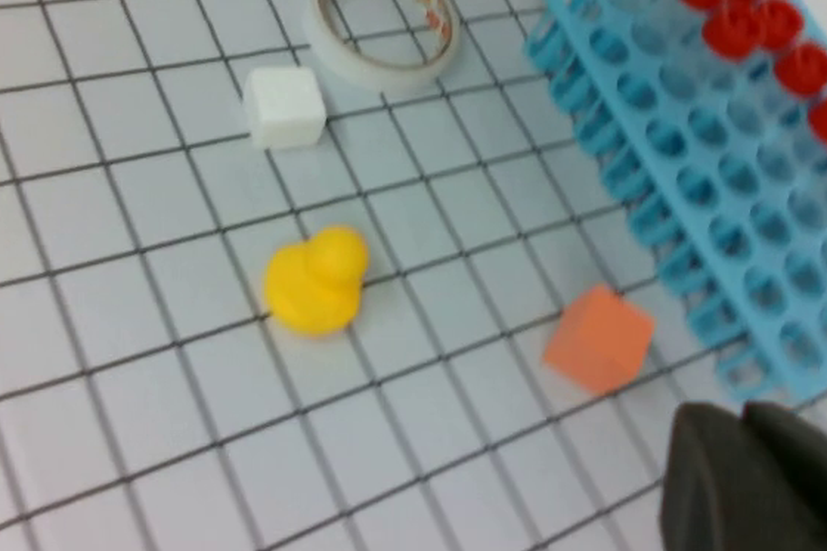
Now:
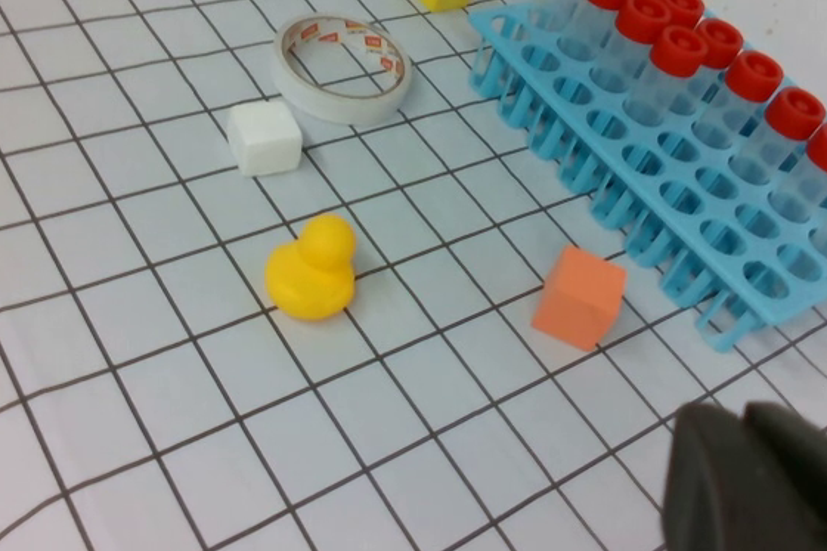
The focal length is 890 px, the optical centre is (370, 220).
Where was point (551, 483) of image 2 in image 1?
[534, 544]
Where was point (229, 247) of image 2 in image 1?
[229, 235]
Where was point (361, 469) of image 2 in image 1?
[339, 512]
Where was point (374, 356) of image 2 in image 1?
[370, 381]
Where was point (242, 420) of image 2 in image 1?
[221, 446]
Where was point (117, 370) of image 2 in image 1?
[92, 375]
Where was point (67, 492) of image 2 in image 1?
[26, 516]
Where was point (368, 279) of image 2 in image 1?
[375, 289]
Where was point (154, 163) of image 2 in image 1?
[157, 121]
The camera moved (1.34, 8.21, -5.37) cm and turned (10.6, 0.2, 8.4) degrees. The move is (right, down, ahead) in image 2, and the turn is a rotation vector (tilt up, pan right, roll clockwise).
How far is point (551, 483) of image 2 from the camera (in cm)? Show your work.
Match in image 1: (534, 544)
Lens distortion: small
With the camera's turn undone = (534, 544) rotated by (-10.6, -0.2, -8.4) degrees = (607, 714)
Disparity in y = 714 - 483 = 231 px
Pixels from centre = 714 - 220 = 494 px
Depth = (focal length · move down - pixels from centre · move ahead) / disparity = (890 · 8.21 - 494 · (-5.37)) / 231 = (7306.9 - (-2652.78)) / 231 = 9959.68 / 231 = 43.1 cm
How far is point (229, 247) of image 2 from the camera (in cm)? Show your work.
Match in image 1: (229, 235)
Lens distortion: small
With the camera's turn undone = (229, 235) rotated by (-10.6, -0.2, -8.4) degrees = (239, 423)
Disparity in y = 423 - 247 = 176 px
Pixels from centre = 423 - 220 = 203 px
Depth = (focal length · move down - pixels from centre · move ahead) / disparity = (890 · 8.21 - 203 · (-5.37)) / 176 = (7306.9 - (-1090.11)) / 176 = 8397.01 / 176 = 47.7 cm
